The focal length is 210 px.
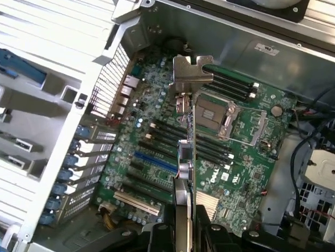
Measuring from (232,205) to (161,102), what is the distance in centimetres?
22.3

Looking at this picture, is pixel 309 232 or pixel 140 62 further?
pixel 140 62

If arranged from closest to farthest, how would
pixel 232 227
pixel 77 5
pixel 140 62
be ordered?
1. pixel 232 227
2. pixel 140 62
3. pixel 77 5

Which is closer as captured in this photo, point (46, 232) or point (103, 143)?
point (46, 232)

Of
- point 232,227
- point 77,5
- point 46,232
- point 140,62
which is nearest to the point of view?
point 46,232

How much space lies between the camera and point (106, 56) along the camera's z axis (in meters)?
0.270

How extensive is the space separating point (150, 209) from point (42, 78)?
30.9cm

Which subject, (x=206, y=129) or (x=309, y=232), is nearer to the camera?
(x=309, y=232)

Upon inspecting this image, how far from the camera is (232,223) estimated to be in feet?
1.201

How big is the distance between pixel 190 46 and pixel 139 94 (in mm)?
128

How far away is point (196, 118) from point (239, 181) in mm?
135

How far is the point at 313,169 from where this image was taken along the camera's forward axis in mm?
290

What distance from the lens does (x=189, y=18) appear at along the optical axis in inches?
10.82

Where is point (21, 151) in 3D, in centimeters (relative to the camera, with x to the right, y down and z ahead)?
(-29.3, 5.0, 42.2)

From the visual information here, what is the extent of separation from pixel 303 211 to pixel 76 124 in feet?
1.201

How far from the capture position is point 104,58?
0.873ft

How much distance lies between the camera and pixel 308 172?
0.952 feet

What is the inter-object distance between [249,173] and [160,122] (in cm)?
18.3

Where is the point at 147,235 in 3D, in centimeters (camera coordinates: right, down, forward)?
(-0.9, 5.0, 9.5)

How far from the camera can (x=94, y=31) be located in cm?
45.0

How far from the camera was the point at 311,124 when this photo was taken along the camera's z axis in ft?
1.257

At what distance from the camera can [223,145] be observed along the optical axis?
1.252ft

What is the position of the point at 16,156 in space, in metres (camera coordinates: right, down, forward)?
(-0.292, 0.060, 0.407)
